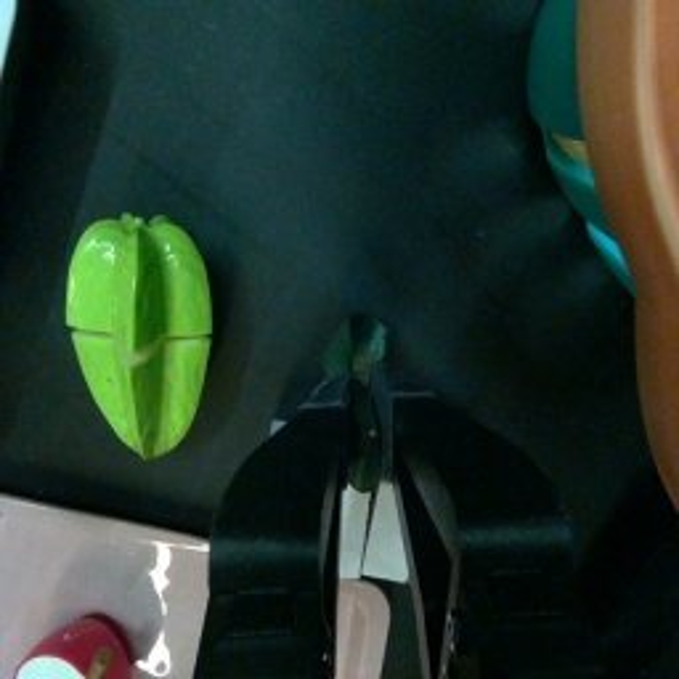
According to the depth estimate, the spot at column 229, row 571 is 70 millimeters from the camera.
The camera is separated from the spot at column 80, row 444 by 200 millimeters.
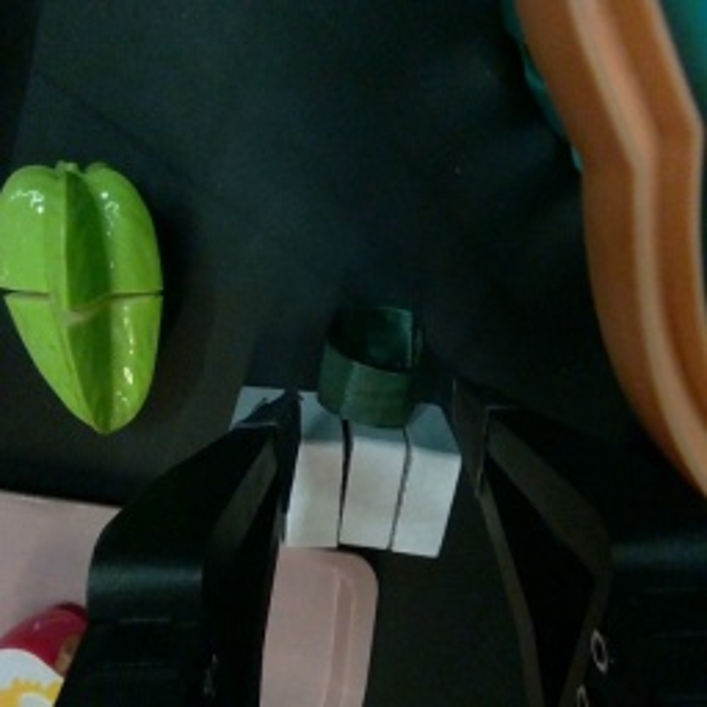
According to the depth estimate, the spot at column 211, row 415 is 199 millimeters from the camera.
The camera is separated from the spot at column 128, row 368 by 158 millimeters.
